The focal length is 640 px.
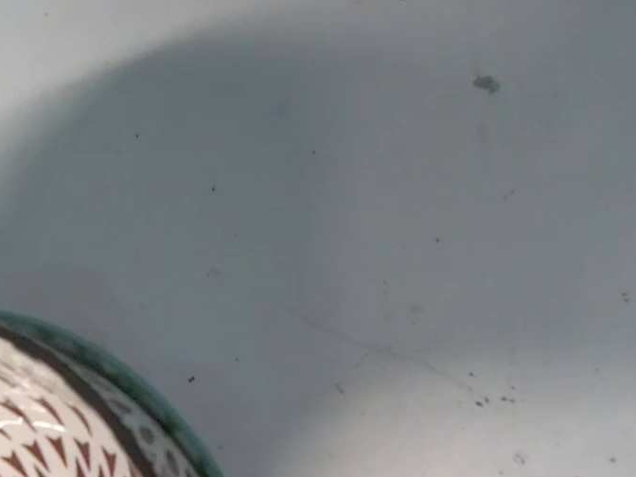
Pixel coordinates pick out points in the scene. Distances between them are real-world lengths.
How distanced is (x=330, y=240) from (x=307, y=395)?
0.04 metres

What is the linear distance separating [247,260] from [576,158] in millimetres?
76

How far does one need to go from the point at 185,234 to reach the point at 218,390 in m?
0.04

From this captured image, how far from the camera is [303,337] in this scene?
156 mm

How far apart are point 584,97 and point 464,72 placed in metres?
0.03

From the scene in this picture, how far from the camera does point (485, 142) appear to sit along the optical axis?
6.27 inches

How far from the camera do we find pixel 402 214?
0.519ft

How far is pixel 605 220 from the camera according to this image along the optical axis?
0.511ft

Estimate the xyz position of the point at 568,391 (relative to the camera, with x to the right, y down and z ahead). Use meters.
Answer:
(0.054, 0.033, 0.152)

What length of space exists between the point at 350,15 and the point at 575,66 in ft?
0.17

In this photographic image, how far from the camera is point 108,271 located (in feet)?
0.53

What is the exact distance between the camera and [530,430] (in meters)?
0.15

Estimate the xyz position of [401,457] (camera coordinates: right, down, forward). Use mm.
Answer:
(19, 49, 152)

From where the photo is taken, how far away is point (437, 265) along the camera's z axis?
0.513 ft

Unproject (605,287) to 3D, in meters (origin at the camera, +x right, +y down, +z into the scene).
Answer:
(0.061, 0.011, 0.154)

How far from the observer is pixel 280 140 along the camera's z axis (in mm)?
162

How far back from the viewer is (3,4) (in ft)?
0.57

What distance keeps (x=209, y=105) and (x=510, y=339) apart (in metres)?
0.09
